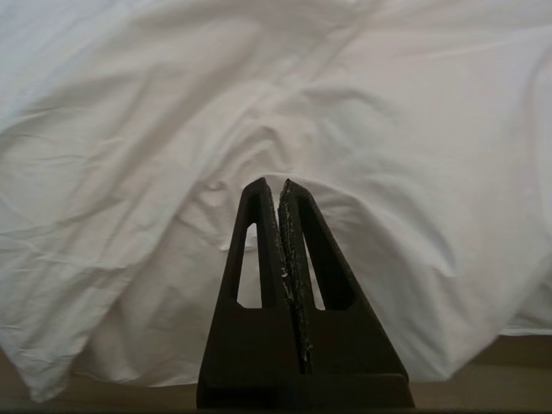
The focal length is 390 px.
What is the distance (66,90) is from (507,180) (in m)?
0.394

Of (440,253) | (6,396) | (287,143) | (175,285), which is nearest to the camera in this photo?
(440,253)

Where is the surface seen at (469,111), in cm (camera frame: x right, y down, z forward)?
(17.2, -8.5, 35.5)

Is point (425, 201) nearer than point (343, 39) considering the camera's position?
Yes

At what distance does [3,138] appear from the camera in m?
0.336

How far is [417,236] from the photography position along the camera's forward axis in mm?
337

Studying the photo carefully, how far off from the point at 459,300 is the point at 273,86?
258mm

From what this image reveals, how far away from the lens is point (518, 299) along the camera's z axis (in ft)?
1.169

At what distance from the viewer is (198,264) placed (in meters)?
0.406

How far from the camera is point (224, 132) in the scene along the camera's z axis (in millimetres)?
369

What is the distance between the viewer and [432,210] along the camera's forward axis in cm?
33.2

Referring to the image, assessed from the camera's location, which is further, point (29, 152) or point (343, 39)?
point (343, 39)

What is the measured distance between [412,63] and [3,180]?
405 mm

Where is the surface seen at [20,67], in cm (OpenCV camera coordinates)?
(-25.0, -13.6, 35.8)

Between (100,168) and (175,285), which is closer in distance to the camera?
(100,168)

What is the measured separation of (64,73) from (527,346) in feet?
2.565

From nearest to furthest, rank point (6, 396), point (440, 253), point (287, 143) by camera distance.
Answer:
point (440, 253)
point (287, 143)
point (6, 396)

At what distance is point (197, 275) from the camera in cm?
41.0

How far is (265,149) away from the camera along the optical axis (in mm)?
367

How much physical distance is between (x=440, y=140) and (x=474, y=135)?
3.0cm

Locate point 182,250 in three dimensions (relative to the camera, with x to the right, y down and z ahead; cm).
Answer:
(-9.9, 4.6, 40.0)

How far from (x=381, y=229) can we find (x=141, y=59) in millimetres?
261

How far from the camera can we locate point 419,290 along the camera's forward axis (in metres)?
0.339
